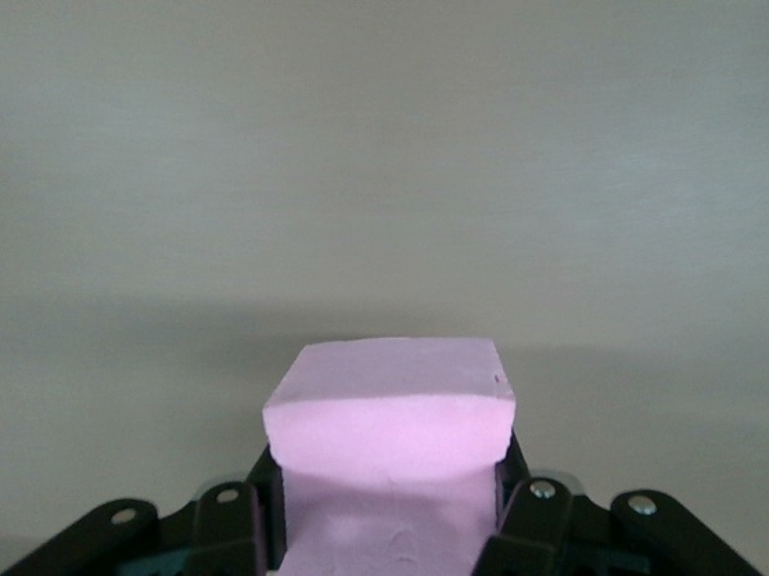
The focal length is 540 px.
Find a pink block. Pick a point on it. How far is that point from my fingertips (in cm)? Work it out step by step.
Where the fingertips would meet: at (396, 441), depth ≈ 16.4 cm
Pink block: at (390, 429), depth ≈ 12.8 cm
Forward = object depth - fingertip depth = 12.8 - 16.4 = -3.6 cm
Right of the fingertips ≈ 0.1 cm
Down from the fingertips ≈ -1.6 cm
Straight-line distance = √(forward² + right² + down²) = √((-3.6)² + 0.1² + (-1.6)²) = 3.9 cm
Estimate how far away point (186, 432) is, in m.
0.272
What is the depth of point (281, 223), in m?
0.274
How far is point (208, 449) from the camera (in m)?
0.271
